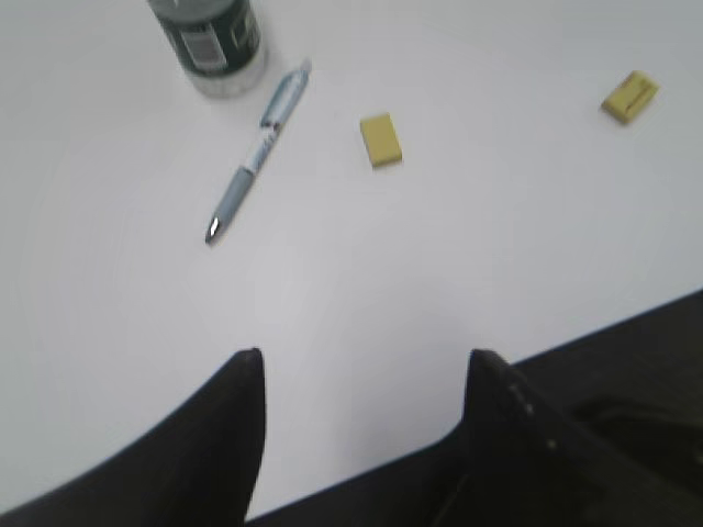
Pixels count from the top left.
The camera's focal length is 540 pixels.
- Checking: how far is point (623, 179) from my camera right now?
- ~36.0 cm
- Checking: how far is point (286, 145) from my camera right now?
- ~37.6 cm
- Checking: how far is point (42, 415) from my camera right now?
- ~32.7 cm
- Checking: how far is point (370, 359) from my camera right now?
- ~33.1 cm
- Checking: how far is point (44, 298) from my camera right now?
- ~34.9 cm
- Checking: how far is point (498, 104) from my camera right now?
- ~37.9 cm
